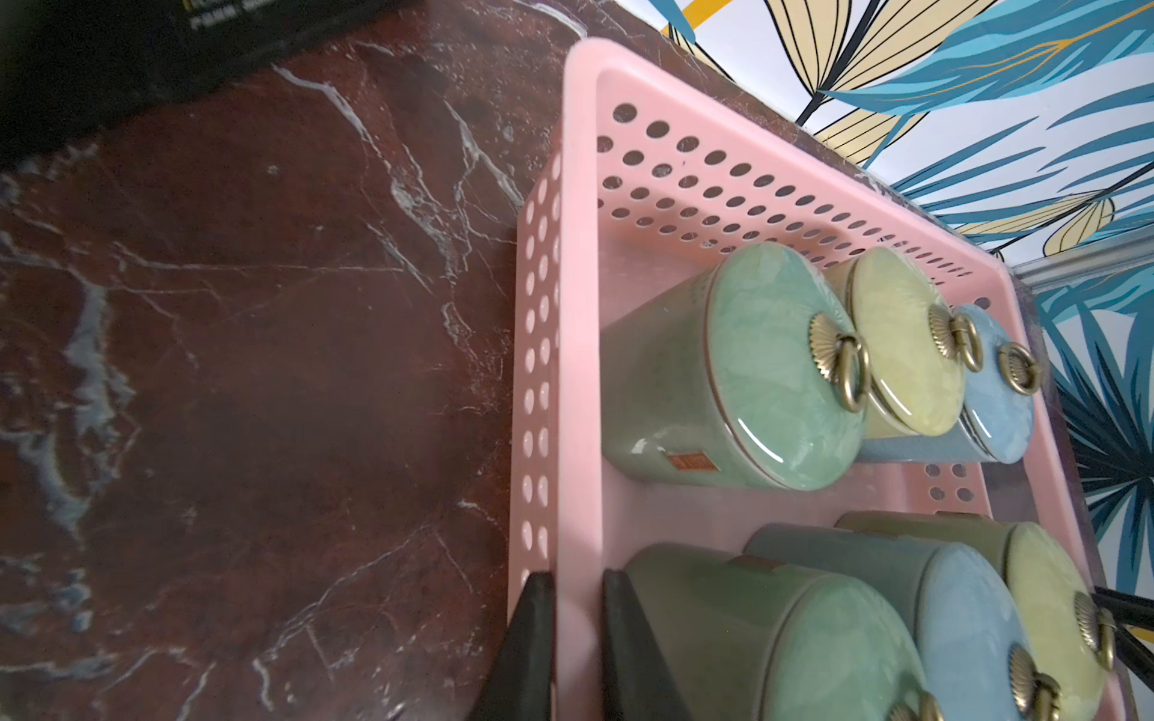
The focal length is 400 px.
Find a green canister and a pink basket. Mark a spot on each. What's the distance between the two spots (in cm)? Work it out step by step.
Green canister: at (735, 366), depth ≈ 11.9 cm
Pink basket: at (687, 184), depth ≈ 18.1 cm
Gap in the image plane ≈ 7.5 cm
Depth gap = 18.1 - 11.9 = 6.2 cm
Distance = sqrt(gap in the image plane^2 + depth gap^2) = sqrt(7.5^2 + 6.2^2) = 9.7 cm
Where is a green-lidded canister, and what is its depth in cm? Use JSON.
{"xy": [783, 641], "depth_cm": 11.1}
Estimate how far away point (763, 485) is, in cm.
13.1
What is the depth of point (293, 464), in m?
0.14
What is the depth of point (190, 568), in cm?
11.9
